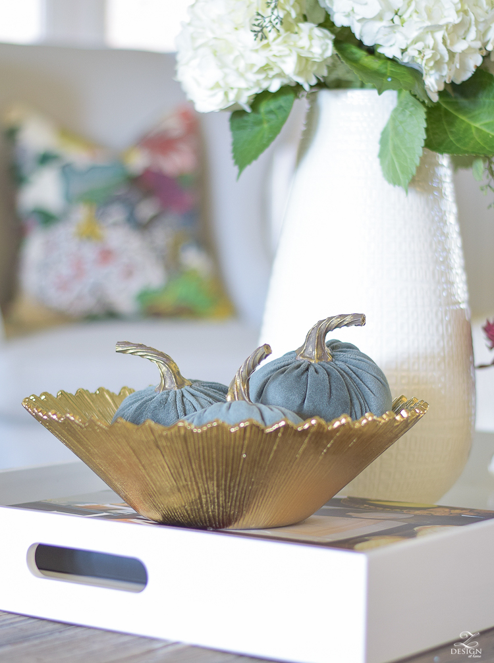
The vector from the floral printed pillow at pixel (112, 221) to point (36, 279) has a length of 17.6cm.
The z-distance from the camera to the gray-blue velvet pumpkin at pixel (324, 377) is 101.1cm.
Of the gold scalloped bowl at pixel (221, 460) and the textured white vase at pixel (383, 285), the lower depth value goes to the gold scalloped bowl.
Measured from the camera, the farther of the tray handle cutout at pixel (86, 567) and the floral printed pillow at pixel (112, 221) is the floral printed pillow.
The range from the camera to the green hydrangea leaf at pixel (403, 140) is 118.4cm.
The straight-line distance between the green hydrangea leaf at pixel (403, 140) and point (406, 307) is 15.3cm.
The camera is separated from point (406, 307) by 120.7cm.
Seen from the camera, point (297, 554) lies at a depth of 90.9cm.
